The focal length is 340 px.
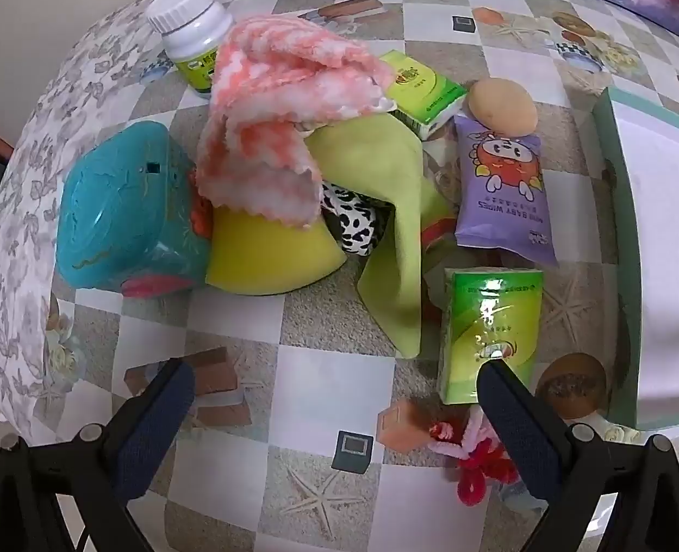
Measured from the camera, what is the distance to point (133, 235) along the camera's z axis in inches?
4.88

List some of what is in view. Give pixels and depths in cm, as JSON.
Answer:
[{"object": "toy", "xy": [357, 224], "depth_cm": 15.7}, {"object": "sponge", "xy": [265, 257], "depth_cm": 16.8}, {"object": "box", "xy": [118, 214], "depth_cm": 12.6}, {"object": "bottle", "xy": [189, 29], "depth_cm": 16.4}, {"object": "towel", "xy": [276, 110], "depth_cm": 12.2}, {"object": "wipes", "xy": [504, 186], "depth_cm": 16.4}]

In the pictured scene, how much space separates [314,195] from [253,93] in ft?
0.196

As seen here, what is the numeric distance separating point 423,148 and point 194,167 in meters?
0.143

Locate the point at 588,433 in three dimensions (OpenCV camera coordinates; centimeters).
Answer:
(6.2, 4.0, 5.9)

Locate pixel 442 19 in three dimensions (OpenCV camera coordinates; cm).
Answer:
(9.4, -22.9, 22.3)

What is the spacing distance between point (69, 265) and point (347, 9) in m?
0.311

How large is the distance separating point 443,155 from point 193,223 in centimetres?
15.6

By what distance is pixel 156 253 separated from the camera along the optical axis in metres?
0.133

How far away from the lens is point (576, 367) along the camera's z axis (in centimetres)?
15.5

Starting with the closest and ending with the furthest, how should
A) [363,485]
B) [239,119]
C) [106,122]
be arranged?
[239,119] < [363,485] < [106,122]

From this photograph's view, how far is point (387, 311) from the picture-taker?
0.551ft

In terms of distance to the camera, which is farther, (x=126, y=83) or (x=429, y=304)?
(x=126, y=83)

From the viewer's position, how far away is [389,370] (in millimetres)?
175

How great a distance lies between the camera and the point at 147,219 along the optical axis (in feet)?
0.412

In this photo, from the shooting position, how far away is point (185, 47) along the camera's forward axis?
0.574 feet

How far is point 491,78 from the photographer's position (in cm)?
18.6

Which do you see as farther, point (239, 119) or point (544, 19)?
point (544, 19)
